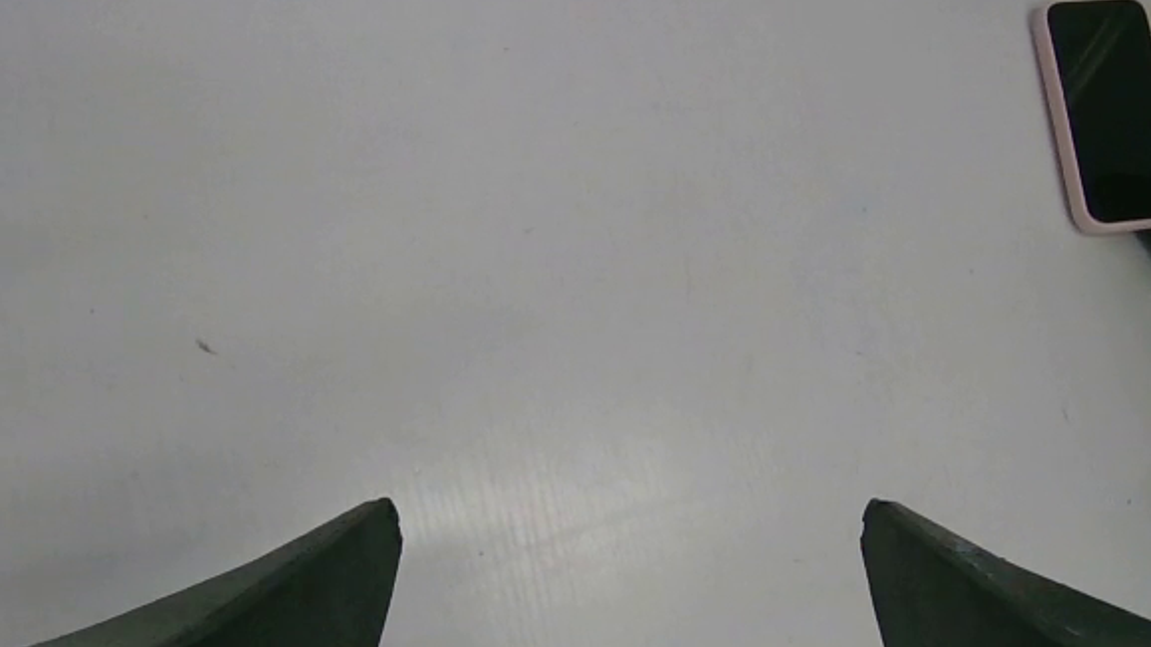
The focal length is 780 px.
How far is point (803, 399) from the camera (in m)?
0.38
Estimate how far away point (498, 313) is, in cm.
32.6
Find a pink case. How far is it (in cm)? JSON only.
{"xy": [1086, 221], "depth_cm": 47.0}
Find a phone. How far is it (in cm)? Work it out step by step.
Position in the image: (1126, 182)
Endpoints: (1084, 0), (1138, 230)
Size in the image = √((1138 - 1084)² + (230 - 0)²) = 236 px
Physical size ≈ 15.5 cm
Depth = focal length × physical size / size in the image = 780 × 15.5 / 236 = 51.2 cm
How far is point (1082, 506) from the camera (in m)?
0.44
